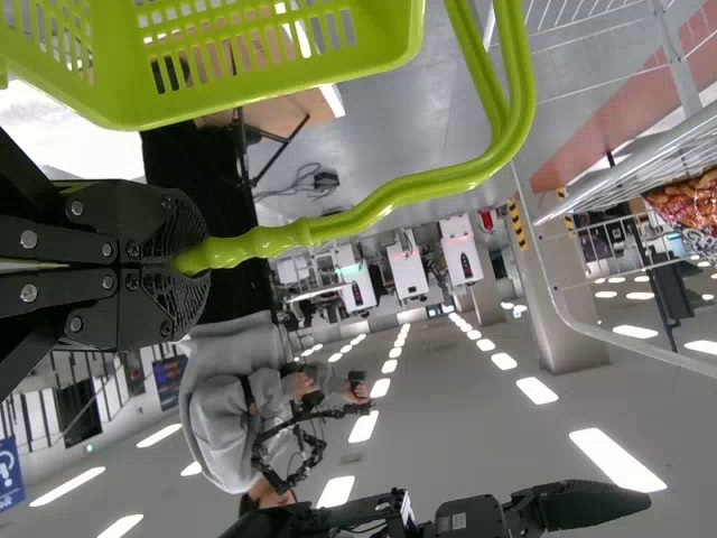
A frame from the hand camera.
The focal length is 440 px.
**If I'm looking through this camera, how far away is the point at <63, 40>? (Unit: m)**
The camera is 0.302 m from the point at <63, 40>.

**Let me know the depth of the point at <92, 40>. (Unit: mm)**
Maybe 325 mm.

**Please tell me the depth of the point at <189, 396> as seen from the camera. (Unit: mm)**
Roughly 1550 mm.

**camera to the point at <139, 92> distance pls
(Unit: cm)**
37.1 cm, roughly.

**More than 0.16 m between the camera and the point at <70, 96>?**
yes

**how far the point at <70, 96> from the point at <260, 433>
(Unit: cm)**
Just about 148.8 cm.

